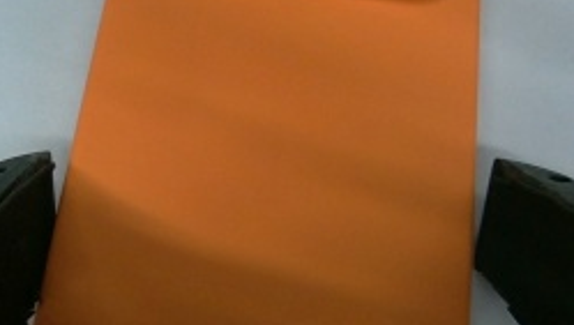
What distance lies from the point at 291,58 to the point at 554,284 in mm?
50

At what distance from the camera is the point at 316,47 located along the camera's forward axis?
87 mm

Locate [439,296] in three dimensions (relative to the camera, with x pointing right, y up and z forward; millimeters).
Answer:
(23, -20, 82)

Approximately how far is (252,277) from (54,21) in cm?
7.3

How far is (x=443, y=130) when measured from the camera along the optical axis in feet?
0.29

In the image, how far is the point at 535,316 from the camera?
76 millimetres

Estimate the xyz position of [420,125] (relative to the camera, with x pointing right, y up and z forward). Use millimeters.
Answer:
(22, 6, 87)

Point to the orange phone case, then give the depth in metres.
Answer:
[282, 153], 0.082 metres

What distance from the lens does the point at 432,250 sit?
0.273 feet

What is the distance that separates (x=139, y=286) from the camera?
7.6 cm

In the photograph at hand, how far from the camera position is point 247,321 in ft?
0.25

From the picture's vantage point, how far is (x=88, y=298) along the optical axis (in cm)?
7.5

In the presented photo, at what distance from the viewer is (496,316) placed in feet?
0.30

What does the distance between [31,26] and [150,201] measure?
57 mm

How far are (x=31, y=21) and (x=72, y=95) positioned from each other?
2.1 cm
